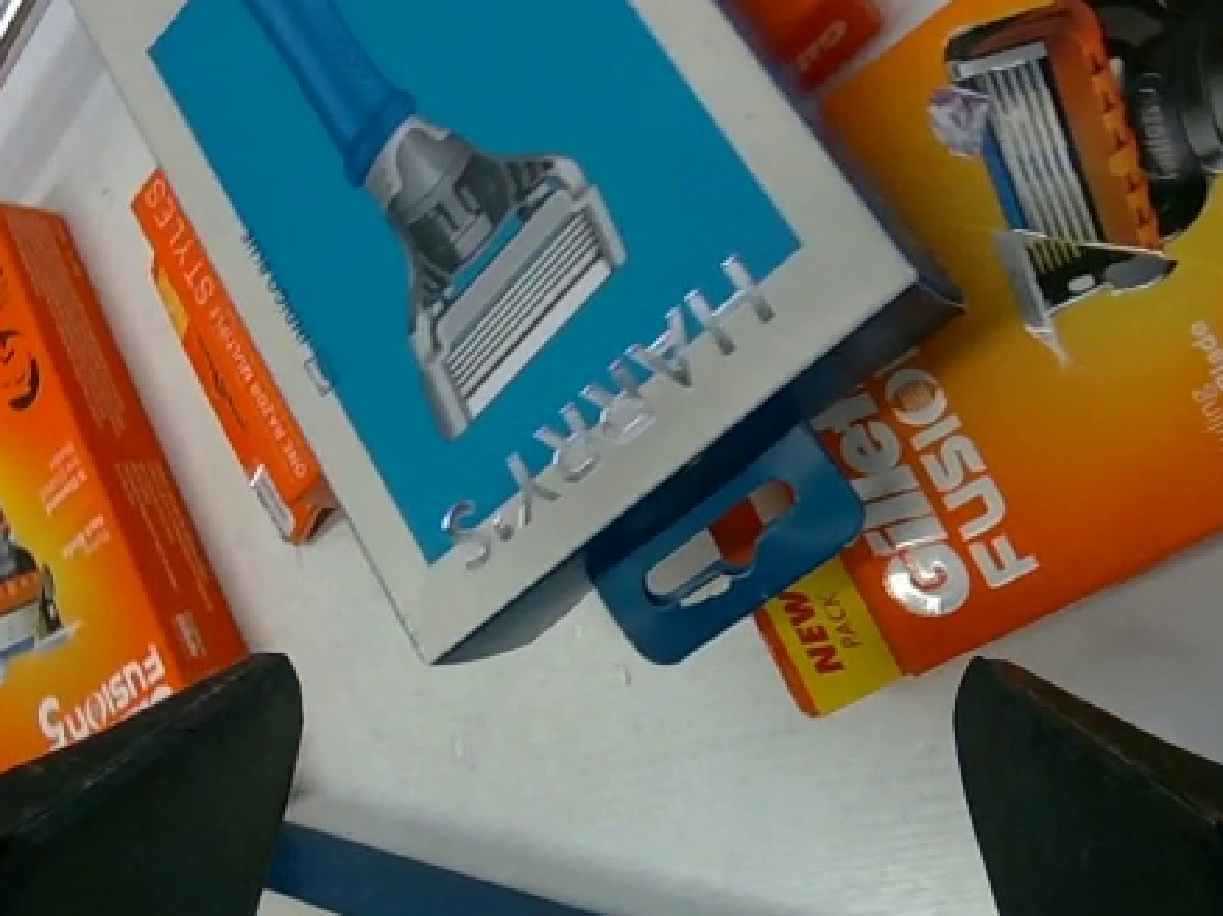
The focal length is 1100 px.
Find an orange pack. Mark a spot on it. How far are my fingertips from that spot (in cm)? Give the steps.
Where the fingertips would meet: pixel (606, 665), depth ~ 14.9 cm
Orange pack: pixel (283, 473), depth ~ 27.4 cm
Forward = object depth - fingertip depth = 27.4 - 14.9 = 12.5 cm
Right of the fingertips ~ -8.3 cm
Down from the fingertips ~ -3.2 cm
Distance = sqrt(forward**2 + right**2 + down**2) = sqrt(12.5**2 + (-8.3)**2 + (-3.2)**2) = 15.3 cm
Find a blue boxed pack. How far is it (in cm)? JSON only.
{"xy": [582, 294], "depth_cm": 18.4}
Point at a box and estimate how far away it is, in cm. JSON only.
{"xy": [65, 579], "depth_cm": 31.6}
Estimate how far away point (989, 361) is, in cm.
18.7
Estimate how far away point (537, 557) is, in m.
0.19
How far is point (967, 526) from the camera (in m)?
0.19
